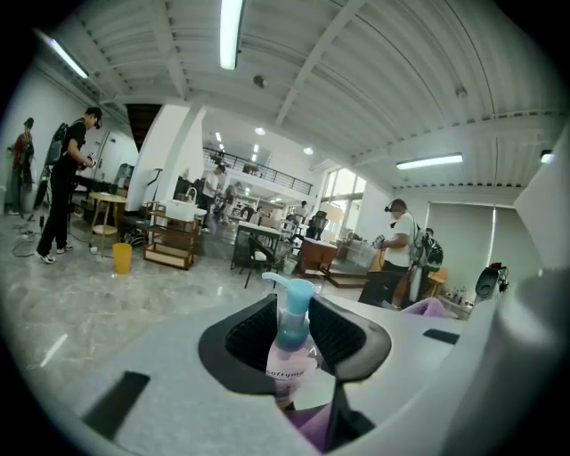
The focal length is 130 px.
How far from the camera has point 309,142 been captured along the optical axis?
2426 mm

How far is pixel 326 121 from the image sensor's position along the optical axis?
196.9 cm

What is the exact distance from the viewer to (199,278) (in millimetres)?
1476

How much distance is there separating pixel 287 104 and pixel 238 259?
105.28 inches

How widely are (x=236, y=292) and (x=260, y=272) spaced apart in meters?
0.75

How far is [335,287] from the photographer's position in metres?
2.40

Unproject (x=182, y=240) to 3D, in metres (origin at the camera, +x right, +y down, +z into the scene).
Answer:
(-1.677, 0.185, 1.740)

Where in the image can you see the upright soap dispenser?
(287, 363)

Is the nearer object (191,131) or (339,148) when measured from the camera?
(191,131)

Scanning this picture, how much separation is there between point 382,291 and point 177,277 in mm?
1942

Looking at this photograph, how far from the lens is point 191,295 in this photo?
113.1 centimetres

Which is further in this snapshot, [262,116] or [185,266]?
[262,116]

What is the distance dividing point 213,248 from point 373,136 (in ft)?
11.59

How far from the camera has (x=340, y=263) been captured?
3.70 m

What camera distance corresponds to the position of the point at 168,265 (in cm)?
141.5

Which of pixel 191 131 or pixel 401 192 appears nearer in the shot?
pixel 191 131

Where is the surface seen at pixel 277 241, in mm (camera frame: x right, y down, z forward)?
(-228, 215, 2220)

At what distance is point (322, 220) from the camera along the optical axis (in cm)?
296.0
